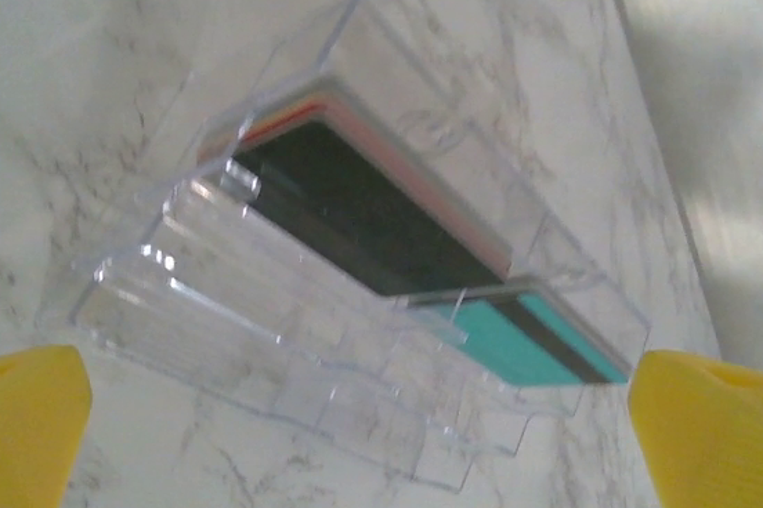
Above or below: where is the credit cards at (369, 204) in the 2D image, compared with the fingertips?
Above.
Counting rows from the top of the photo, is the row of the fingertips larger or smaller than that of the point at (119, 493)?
Smaller.
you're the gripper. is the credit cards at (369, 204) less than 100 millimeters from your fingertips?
Yes.
